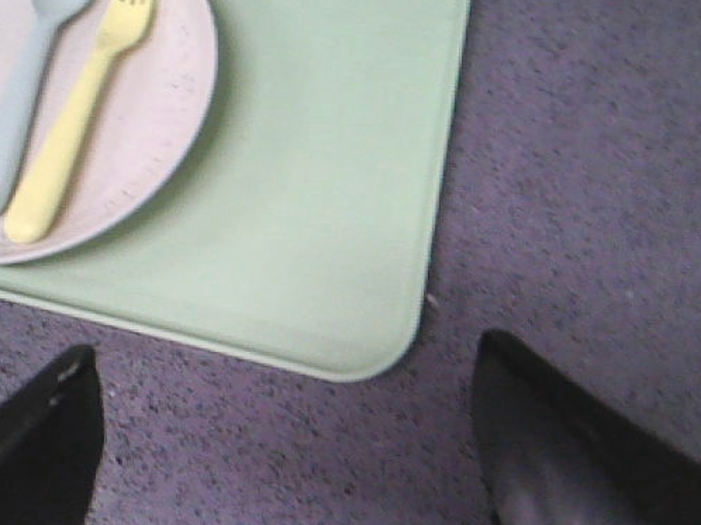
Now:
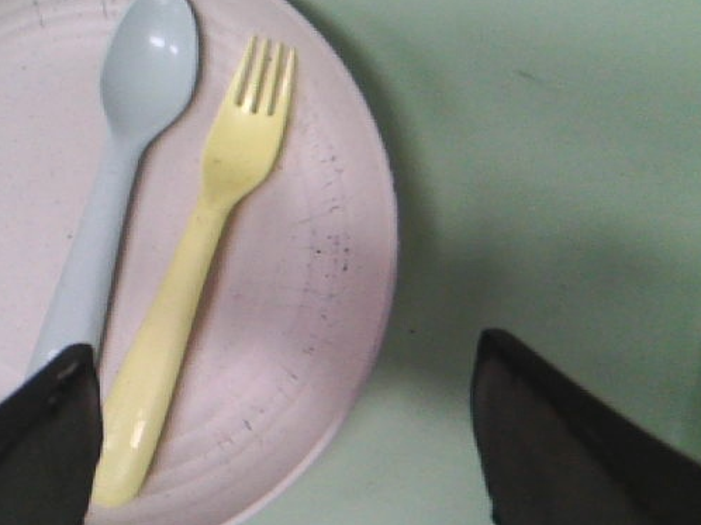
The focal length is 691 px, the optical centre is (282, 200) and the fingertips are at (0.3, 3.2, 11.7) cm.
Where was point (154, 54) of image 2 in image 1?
out of view
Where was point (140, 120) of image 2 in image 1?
[55, 10]
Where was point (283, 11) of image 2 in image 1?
out of view
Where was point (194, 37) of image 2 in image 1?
out of view
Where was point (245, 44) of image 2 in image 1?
out of view
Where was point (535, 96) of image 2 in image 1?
out of view
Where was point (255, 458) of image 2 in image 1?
[130, 211]
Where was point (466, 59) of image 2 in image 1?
out of view
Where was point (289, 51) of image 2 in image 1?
out of view
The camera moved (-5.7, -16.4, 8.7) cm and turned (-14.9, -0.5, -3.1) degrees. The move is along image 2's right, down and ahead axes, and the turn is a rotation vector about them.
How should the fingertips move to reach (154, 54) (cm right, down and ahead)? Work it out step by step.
Match in image 1: out of view, so can't triangulate
Estimated depth: about 23.3 cm
Right of the camera = (x - centre x) * depth / focal length = (154 - 282) * 23.3 / 691 = -4.3 cm
Down from the camera = (y - centre y) * depth / focal length = (54 - 200) * 23.3 / 691 = -4.9 cm
From the fingertips = (right, down, depth) - fingertips = (-4.3, -4.9, 23.3) - (0.3, 3.2, 11.7) = (-4.6, -8.1, 11.6) cm
Between the fingers? no
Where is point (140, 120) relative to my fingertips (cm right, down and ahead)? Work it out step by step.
Match in image 1: (55, 10)
Lens distortion: small
Corrected for the turn = (55, 10) rotated by (14.9, 0.5, 3.1) degrees = (52, -216)
Shift in y = -216 - 120 = -336 px
Pixels from centre = -216 - 200 = -416 px
Depth = (focal length * move down - pixels from centre * move ahead) / shift = (691 * (-16.4) - (-416) * 8.7) / (-336) = (-11332.4 - (-3619.2)) / (-336) = -7713.2 / (-336) = 23.0 cm
Right of the camera = (x - centre x) * depth / focal length = (140 - 282) * 23.0 / 691 = -4.7 cm
Down from the camera = (y - centre y) * depth / focal length = (120 - 200) * 23.0 / 691 = -2.7 cm
From the fingertips = (right, down, depth) - fingertips = (-4.7, -2.7, 23.0) - (0.3, 3.2, 11.7) = (-5.0, -5.9, 11.3) cm
Between the fingers? no
